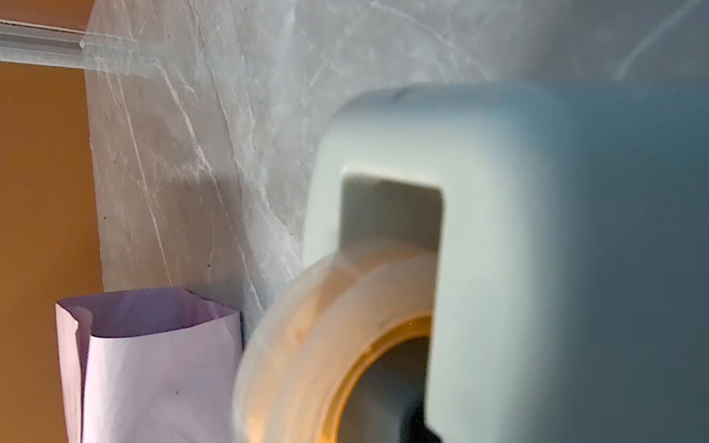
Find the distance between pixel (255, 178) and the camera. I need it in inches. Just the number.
9.3
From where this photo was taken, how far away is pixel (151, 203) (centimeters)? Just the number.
43.1
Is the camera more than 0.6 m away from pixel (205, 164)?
No.
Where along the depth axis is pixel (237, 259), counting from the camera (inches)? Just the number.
10.2
